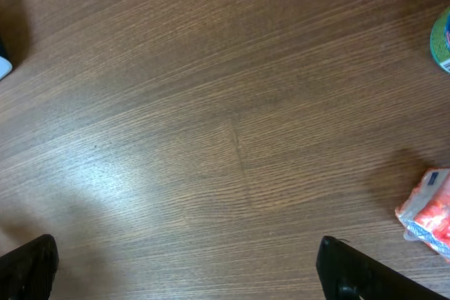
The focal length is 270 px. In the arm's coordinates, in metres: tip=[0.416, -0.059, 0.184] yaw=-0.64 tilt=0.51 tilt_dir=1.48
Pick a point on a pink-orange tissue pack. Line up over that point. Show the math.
Pink-orange tissue pack: at (426, 213)
Spot straight below the gripper: (240, 183)
Offset right in the image ≈ 0.143 m
Offset up in the image ≈ -0.012 m
Image right, in the arm's axes = (cos(yaw), sin(yaw)) = (cos(-0.64), sin(-0.64)) = (0.802, -0.597)
Image up, in the arm's axes = (-sin(yaw), cos(yaw)) = (0.597, 0.802)
Move = offset right * image right + offset up * image up = 0.143 * (0.802, -0.597) + (-0.012) * (0.597, 0.802) = (0.108, -0.095) m
Target = tip + move = (0.416, -0.059) + (0.108, -0.095) = (0.524, -0.154) m
Distance to move = sqrt(0.108^2 + (-0.095)^2) = 0.144 m
Already lined up (within 0.02 m)? 0.144 >= 0.02, so no
